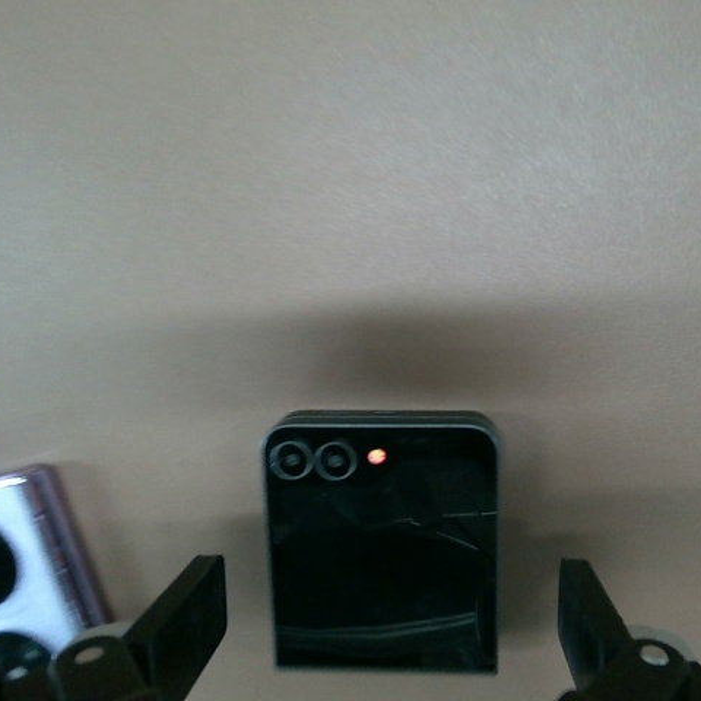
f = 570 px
How far should the jaws open to grab the black phone located at (384,497)? Answer: roughly 7.0 cm
Give the depth of the black phone located at (384,497) relative to the camera. Answer: Close to 17.0 cm.
